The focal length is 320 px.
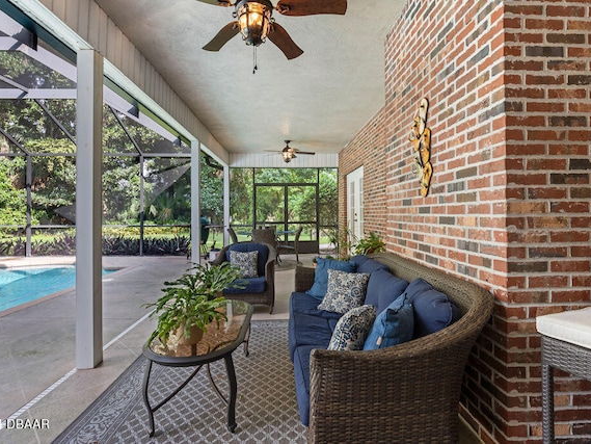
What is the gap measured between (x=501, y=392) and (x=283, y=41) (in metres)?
2.58

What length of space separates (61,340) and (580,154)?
418 centimetres

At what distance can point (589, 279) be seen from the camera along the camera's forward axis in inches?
58.9

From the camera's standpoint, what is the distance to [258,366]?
8.36 feet

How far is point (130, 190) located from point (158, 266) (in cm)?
342

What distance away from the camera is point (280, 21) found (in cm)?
285

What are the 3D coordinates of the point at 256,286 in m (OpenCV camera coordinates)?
(-0.47, 0.76, 3.75)

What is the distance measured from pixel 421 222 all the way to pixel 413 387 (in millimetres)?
1352

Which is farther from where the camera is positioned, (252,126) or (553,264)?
(252,126)

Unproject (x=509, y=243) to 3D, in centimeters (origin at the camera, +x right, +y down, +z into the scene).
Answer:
(99, 10, 147)

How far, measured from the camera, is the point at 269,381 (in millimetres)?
2327

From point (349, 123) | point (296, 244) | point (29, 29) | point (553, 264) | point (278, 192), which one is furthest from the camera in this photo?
point (278, 192)

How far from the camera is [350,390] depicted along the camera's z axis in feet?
4.10

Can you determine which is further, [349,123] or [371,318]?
[349,123]

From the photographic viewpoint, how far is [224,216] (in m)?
9.17

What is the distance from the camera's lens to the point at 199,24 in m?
2.84

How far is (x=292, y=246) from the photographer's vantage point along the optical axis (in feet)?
29.3

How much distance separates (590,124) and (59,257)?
1064 centimetres

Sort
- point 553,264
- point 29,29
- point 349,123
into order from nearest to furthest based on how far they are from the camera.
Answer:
point 553,264 → point 29,29 → point 349,123

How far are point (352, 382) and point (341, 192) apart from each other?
769cm

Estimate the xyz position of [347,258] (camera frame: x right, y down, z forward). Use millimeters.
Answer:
(810, 568, 4957)

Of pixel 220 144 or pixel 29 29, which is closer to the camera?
pixel 29 29

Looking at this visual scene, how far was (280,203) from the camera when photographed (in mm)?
9607
